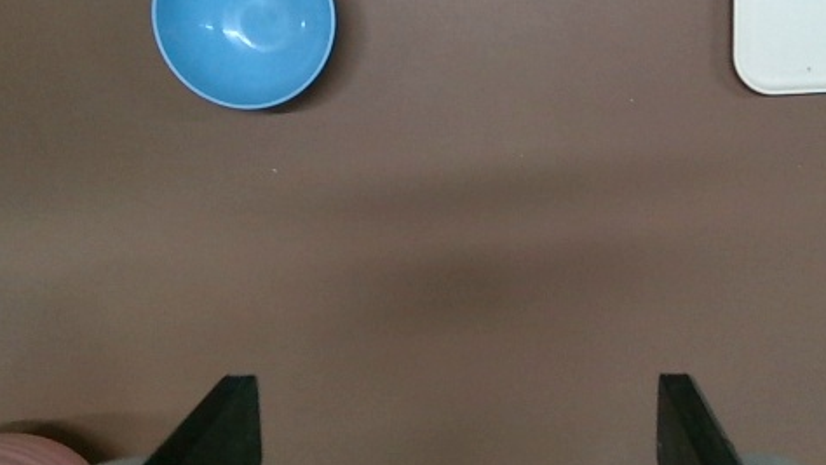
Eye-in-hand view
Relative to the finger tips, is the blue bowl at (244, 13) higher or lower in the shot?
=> higher
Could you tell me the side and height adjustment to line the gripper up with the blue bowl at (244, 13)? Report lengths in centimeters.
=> left by 19.5, up by 12.4
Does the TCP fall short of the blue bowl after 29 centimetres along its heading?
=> yes
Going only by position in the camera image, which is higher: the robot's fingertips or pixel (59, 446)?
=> the robot's fingertips
